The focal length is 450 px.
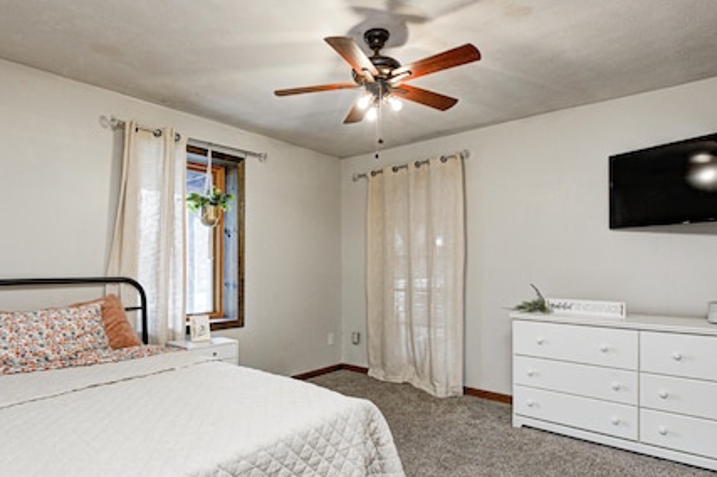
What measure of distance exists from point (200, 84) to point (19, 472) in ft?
8.55

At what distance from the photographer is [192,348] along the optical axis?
300 centimetres

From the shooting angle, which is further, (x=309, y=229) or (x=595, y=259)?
(x=309, y=229)

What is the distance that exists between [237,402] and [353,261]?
3.41m

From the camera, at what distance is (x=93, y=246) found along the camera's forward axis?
9.87 ft

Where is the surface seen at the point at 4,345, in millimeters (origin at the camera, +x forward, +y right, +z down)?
(2169, -1812, 547)

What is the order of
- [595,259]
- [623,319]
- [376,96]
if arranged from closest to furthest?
1. [376,96]
2. [623,319]
3. [595,259]

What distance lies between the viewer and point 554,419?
3.16m

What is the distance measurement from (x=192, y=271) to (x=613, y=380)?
3199 millimetres

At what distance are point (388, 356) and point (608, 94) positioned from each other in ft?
9.56

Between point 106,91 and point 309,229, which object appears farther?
point 309,229

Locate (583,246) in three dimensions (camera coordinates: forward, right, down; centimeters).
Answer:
(364, 175, 7)

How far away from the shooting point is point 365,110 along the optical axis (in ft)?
8.68

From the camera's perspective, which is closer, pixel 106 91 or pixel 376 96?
pixel 376 96

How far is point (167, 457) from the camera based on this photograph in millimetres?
1206

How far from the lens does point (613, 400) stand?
9.63ft

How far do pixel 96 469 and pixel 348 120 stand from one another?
7.44ft

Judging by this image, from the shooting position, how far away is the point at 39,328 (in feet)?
7.66

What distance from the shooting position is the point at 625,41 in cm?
264

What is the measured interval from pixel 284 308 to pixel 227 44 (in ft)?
8.45

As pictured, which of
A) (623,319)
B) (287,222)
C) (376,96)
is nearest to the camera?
(376,96)

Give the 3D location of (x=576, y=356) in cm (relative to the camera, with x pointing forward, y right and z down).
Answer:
(308, 146, 81)

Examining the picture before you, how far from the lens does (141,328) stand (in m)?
3.09
